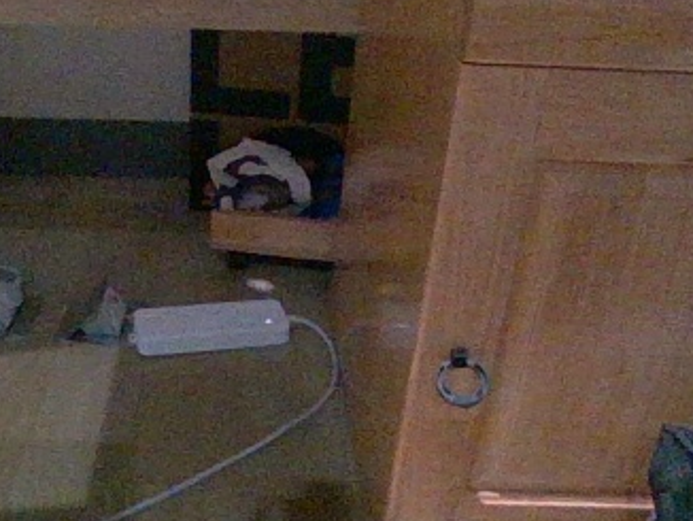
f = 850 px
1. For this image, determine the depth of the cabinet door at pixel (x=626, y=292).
Somewhere near 654 mm.
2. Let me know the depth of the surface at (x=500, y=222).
It's roughly 630 mm from the lens.
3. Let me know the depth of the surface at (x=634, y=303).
660 mm, roughly.
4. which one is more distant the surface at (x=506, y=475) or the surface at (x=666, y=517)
It would be the surface at (x=506, y=475).
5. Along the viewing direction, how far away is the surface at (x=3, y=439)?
It's 900 mm away.
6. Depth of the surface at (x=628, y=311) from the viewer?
It's roughly 664 mm from the lens.
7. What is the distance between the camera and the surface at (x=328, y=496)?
About 893 mm from the camera.
